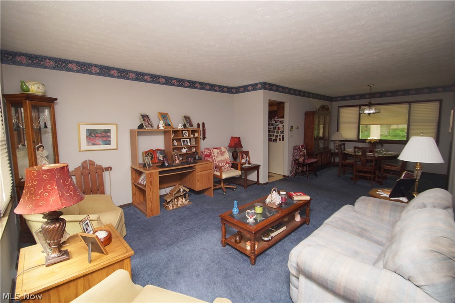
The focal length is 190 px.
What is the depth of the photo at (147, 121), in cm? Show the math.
Edge pixels: (142, 113), (149, 129)
True span ≈ 31.0 cm
Apparent span = √((149 − 142)² + (129 − 113)²) = 17 px
Depth = focal length × true span / apparent span = 190 × 31.0 / 17 = 346.5 cm
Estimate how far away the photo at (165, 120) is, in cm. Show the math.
Edge pixels: (162, 112), (168, 128)
True span ≈ 34.1 cm
Apparent span = √((168 − 162)² + (128 − 112)²) = 17 px
Depth = focal length × true span / apparent span = 190 × 34.1 / 17 = 381.1 cm
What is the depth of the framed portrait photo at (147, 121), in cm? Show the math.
Edge pixels: (143, 113), (149, 129)
True span ≈ 31.0 cm
Apparent span = √((149 − 143)² + (129 − 113)²) = 17 px
Depth = focal length × true span / apparent span = 190 × 31.0 / 17 = 346.5 cm
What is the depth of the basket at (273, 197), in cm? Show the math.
Edge pixels: (277, 188), (266, 205)
True span ≈ 26.1 cm
Apparent span = √((277 − 266)² + (205 − 188)²) = 20 px
Depth = focal length × true span / apparent span = 190 × 26.1 / 20 = 247.9 cm
